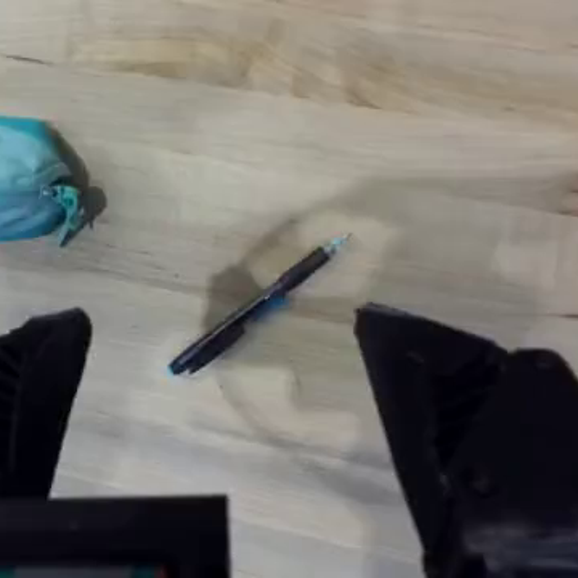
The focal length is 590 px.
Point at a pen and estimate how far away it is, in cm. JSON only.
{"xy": [220, 337], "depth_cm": 38.4}
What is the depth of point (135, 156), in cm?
39.1
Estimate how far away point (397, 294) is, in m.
0.372
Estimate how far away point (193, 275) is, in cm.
39.1
